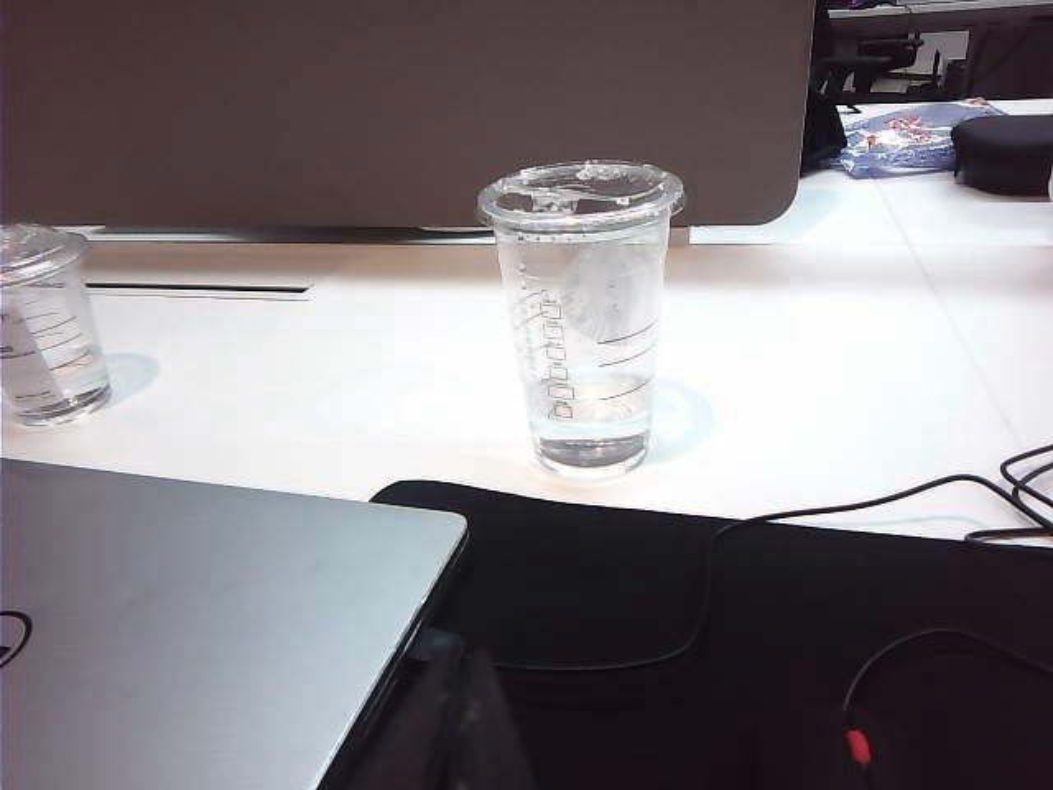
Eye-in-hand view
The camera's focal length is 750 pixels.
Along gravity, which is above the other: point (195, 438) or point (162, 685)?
point (162, 685)
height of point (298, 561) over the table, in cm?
about 2.5 cm
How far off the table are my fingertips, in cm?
about 15.5 cm
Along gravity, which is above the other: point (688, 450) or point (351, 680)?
point (351, 680)
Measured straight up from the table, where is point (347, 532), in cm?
about 2.5 cm
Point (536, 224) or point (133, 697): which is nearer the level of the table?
point (133, 697)
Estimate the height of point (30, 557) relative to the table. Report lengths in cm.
about 2.3 cm
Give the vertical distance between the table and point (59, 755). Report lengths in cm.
about 2.3 cm
